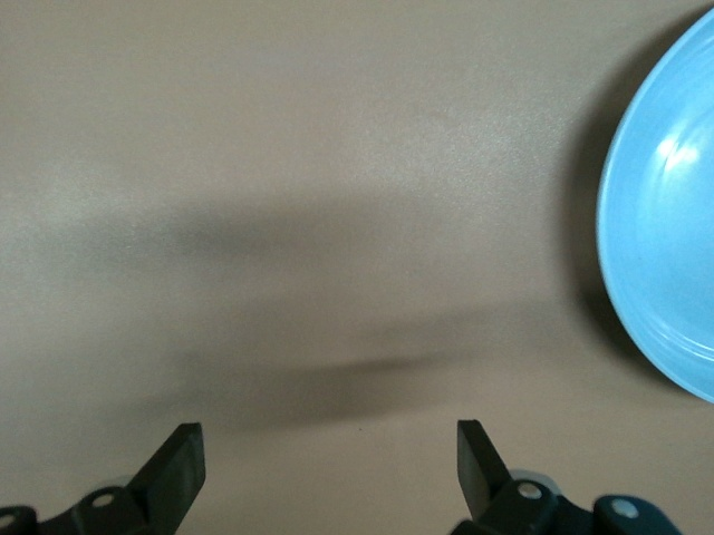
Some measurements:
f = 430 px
> Quick one: depth of the surface at (267, 136), in m? Tell me briefly.
Close to 0.208 m.
> Measure how far the surface at (328, 373) and the surface at (647, 465) are from each other. Use m. Answer in a sentence.
I get 0.179 m.
> What distance separates the surface at (328, 373) from the camera, in m? Answer in a sentence.
That's 0.228 m.
> Looking from the camera, how much further away is the surface at (279, 460) than the surface at (508, 23), in m? Tell me briefly.
By about 0.042 m.
> Tell me the distance from the camera to the surface at (194, 78). Use m. Tell me briefly.
Looks like 0.204 m.
> From this vantage point, how far off is the surface at (647, 465), in m? Answer in a sentence.
That's 0.230 m.
> Tell me how far into the scene the surface at (597, 163) sits, measured from the camera. Use m. Tell me briefly.
Maybe 0.204 m.
